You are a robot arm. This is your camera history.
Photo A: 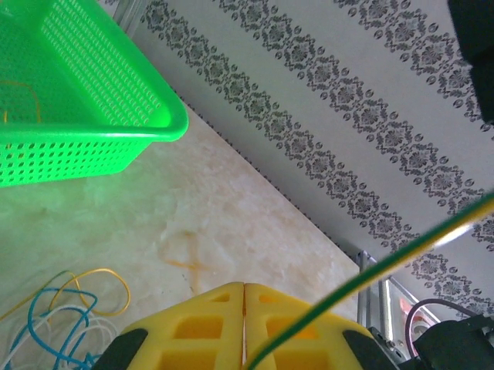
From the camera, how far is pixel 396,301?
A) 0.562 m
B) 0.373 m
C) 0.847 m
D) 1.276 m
A
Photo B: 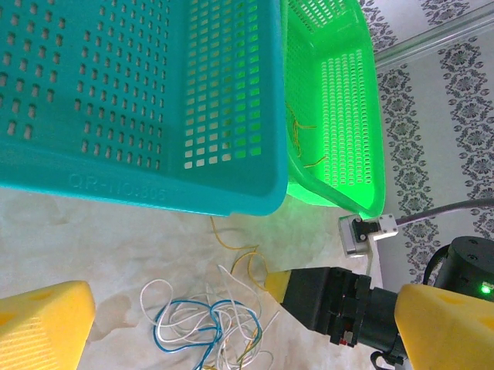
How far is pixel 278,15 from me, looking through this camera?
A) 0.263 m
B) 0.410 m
A
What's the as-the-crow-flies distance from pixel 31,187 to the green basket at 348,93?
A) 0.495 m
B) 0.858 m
A
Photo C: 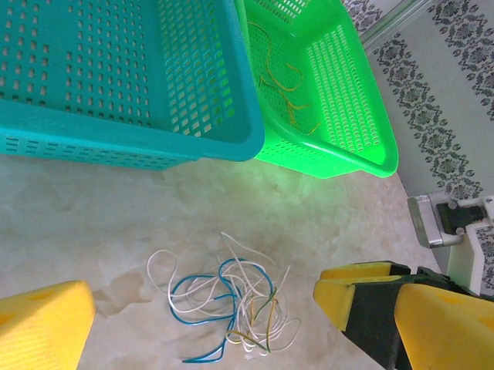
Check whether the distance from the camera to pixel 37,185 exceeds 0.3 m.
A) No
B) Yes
A
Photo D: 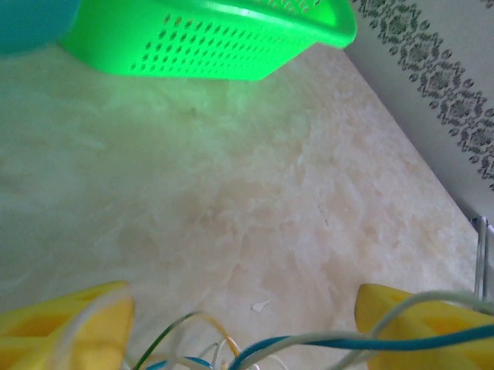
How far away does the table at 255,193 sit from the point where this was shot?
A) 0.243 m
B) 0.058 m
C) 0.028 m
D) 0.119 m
A
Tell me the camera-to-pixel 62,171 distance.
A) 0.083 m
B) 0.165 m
B
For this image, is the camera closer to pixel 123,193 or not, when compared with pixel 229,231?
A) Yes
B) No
A
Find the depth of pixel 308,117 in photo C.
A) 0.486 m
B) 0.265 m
A
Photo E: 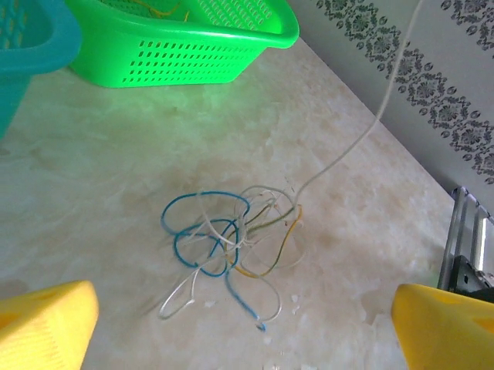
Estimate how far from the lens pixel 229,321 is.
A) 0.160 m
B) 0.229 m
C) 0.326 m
B
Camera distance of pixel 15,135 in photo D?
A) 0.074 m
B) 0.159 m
B
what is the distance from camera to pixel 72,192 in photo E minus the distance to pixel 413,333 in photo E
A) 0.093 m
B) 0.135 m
B
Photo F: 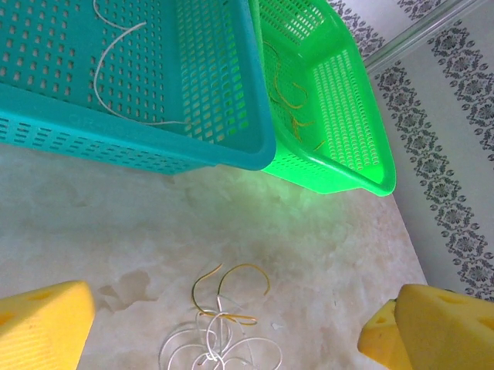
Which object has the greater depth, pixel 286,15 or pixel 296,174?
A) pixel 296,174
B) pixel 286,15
B
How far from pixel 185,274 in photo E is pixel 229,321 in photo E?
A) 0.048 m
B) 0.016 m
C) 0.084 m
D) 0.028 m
A
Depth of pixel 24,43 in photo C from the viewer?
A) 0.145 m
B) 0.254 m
B
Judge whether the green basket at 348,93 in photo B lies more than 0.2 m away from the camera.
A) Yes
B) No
A
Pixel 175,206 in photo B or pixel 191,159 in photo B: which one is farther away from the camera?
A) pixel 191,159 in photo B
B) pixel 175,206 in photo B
A
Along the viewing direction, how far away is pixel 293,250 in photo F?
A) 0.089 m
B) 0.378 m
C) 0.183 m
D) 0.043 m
B
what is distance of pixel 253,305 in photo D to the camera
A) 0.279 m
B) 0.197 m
B
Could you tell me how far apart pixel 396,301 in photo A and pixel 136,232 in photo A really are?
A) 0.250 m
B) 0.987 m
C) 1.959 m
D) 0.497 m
D
